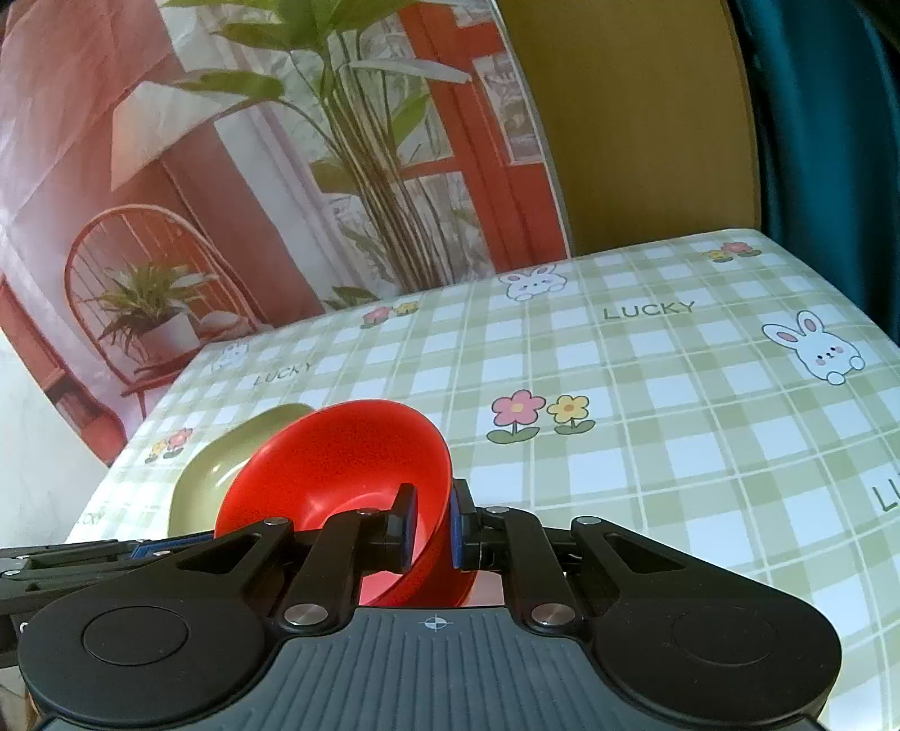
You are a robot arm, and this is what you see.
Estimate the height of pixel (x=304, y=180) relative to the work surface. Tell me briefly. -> Its height is 19.0 centimeters.
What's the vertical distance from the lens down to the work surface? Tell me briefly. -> The camera is at 21.2 centimeters.
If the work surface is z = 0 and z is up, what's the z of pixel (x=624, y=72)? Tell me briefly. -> Its height is 22.1 centimeters.
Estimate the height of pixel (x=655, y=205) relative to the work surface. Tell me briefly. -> It's 3.5 centimeters up.
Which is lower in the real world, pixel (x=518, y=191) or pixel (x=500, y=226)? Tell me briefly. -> It's pixel (x=500, y=226).
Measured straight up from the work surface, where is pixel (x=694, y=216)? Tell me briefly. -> It's 1.6 centimeters up.
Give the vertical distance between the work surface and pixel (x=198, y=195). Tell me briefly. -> It's 24.7 centimeters up.
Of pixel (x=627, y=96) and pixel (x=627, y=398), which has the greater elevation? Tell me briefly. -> It's pixel (x=627, y=96).
